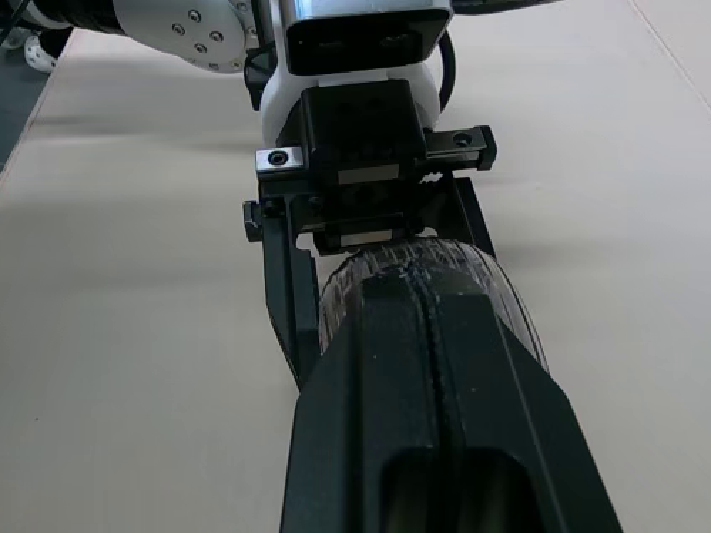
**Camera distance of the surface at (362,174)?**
Roughly 6.3 inches

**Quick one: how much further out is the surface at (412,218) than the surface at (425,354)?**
Roughly 4.6 inches

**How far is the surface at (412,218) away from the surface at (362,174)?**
Roughly 1.3 inches

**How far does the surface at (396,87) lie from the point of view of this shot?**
Roughly 6.4 inches

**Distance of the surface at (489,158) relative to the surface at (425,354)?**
Roughly 4.6 inches

